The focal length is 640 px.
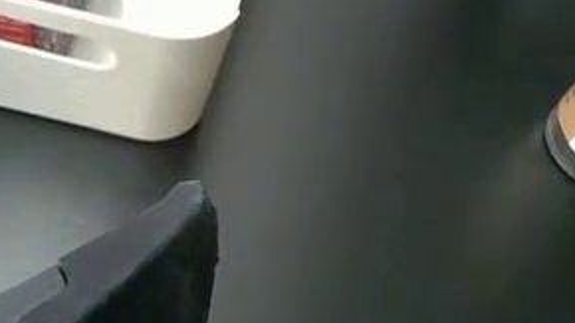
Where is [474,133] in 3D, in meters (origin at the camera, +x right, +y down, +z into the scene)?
(0.102, -0.015, 0.342)

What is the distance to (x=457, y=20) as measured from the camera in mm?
388

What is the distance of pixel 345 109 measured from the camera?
0.331m

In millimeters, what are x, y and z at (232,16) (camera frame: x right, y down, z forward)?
(-20, -53, 236)

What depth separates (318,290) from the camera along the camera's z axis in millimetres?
276

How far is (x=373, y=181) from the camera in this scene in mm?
312

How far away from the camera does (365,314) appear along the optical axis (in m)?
0.276

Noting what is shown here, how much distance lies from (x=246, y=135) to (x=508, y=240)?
0.137 m

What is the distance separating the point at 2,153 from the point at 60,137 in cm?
2.3

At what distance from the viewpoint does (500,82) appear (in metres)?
0.368

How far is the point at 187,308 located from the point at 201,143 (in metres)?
0.212

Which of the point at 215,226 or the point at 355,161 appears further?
the point at 355,161

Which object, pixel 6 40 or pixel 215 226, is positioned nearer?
pixel 215 226

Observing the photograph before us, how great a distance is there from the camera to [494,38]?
1.276 feet

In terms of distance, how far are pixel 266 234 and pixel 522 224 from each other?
13.1cm

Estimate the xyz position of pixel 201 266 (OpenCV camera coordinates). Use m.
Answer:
(-0.012, 0.015, 0.097)

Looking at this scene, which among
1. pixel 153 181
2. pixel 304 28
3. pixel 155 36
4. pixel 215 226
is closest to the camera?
pixel 215 226

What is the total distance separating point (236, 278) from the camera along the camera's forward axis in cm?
27.2

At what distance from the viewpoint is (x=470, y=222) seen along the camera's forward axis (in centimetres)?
31.1

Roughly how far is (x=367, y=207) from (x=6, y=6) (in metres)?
0.172

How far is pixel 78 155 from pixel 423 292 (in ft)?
0.530

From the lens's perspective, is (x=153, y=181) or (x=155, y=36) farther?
(x=153, y=181)

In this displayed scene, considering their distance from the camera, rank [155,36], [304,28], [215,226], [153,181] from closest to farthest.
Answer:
[215,226]
[155,36]
[153,181]
[304,28]
